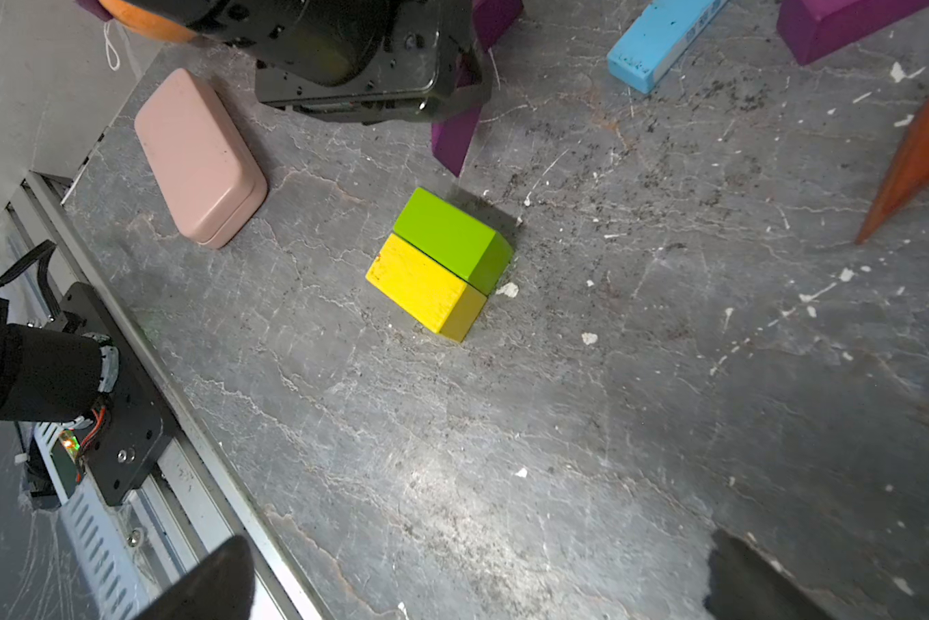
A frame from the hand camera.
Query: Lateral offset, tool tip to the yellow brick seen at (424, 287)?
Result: Left by 37 millimeters.
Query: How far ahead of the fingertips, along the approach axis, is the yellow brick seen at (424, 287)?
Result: ~158 millimeters.
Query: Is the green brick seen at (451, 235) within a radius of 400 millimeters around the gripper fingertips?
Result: Yep.
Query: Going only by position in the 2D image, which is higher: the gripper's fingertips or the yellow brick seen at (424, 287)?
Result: The yellow brick seen at (424, 287).
